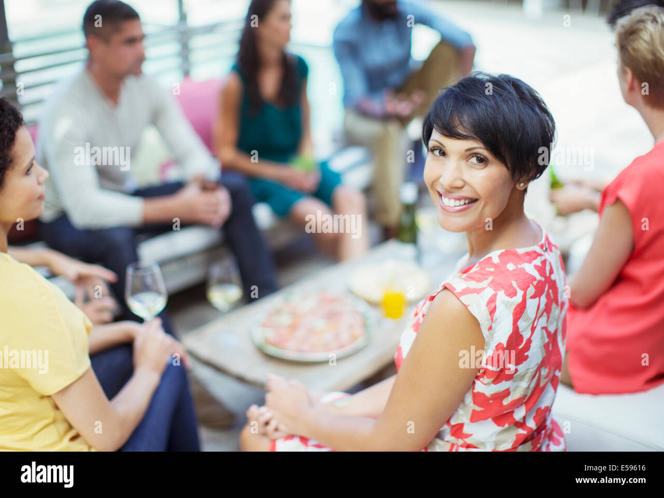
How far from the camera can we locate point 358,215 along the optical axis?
10.8ft

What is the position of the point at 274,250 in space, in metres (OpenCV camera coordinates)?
(-0.33, 0.01, 3.71)

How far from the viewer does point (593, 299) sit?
5.36 feet

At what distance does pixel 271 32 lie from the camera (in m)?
3.09

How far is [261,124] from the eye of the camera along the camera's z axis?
3305mm

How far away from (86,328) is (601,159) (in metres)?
2.72

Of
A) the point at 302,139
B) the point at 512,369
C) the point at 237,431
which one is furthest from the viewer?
the point at 302,139

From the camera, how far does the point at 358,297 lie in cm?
232

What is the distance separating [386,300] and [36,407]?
120 centimetres

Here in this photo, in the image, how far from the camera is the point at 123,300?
2.54 meters

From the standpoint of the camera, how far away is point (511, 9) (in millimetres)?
9940

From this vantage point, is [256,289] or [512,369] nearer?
[512,369]

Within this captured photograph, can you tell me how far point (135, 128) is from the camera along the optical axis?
9.47ft

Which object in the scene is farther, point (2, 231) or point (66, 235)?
point (66, 235)

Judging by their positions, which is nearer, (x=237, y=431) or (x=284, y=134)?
(x=237, y=431)

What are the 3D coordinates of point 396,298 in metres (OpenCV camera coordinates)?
(0.22, 0.17, 2.17)

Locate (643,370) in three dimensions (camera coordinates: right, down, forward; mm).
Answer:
(774, 302, 1605)

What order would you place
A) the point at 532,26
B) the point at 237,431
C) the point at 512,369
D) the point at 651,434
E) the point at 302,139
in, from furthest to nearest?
the point at 532,26
the point at 302,139
the point at 237,431
the point at 651,434
the point at 512,369

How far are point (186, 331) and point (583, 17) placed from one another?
8.31 metres

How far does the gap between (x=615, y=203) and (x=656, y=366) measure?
0.46 metres

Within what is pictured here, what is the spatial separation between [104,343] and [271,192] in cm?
166

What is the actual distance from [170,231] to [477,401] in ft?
6.82

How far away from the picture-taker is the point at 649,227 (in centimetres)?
145
